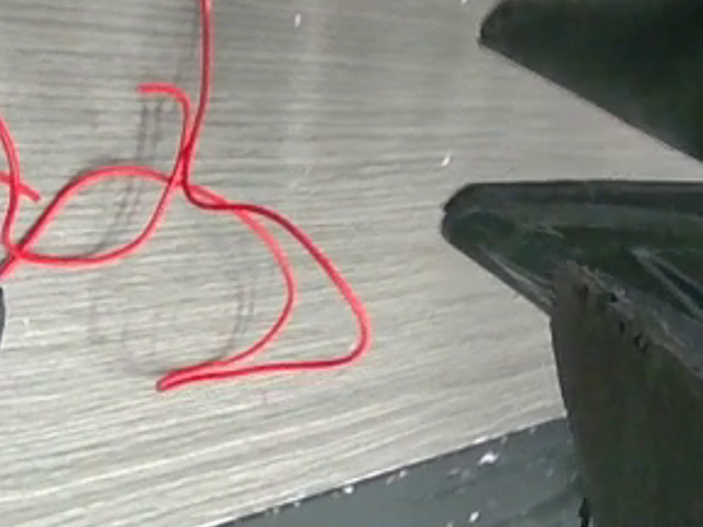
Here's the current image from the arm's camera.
In this image, the depth of the point at (384, 408) is roughly 37.9 cm.
Between the point at (50, 359) and the point at (547, 513), the nearer to the camera turns out to be the point at (50, 359).
Of the point at (72, 430) and the point at (565, 13), nearest the camera position is the point at (565, 13).
From the lens, the point at (137, 396) is about 29.1 cm away.
